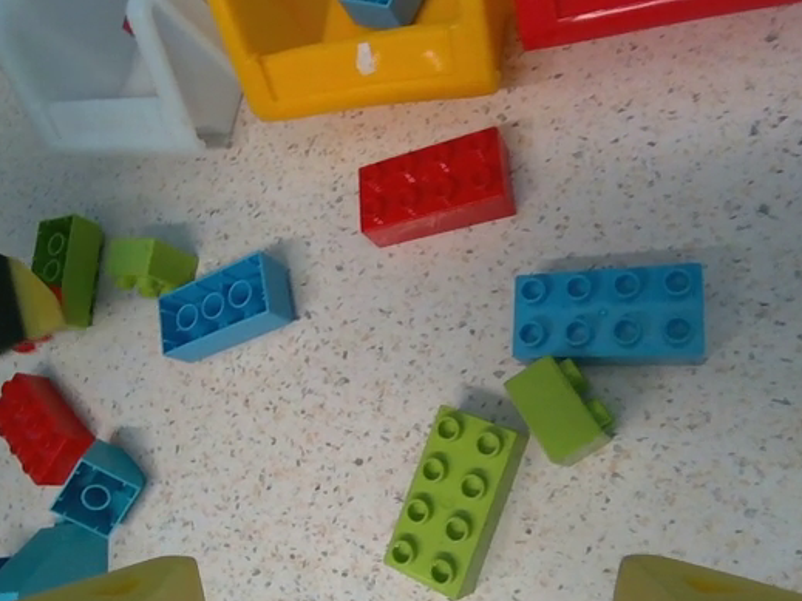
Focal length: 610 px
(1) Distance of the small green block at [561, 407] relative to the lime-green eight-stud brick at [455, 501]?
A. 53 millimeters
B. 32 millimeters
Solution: A
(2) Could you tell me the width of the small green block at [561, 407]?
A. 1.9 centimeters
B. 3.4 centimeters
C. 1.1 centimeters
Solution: B
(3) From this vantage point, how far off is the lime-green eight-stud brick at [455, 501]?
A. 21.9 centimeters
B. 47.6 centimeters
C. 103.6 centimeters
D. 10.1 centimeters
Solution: A
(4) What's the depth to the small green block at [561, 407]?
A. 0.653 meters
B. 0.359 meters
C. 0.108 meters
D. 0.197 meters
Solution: D
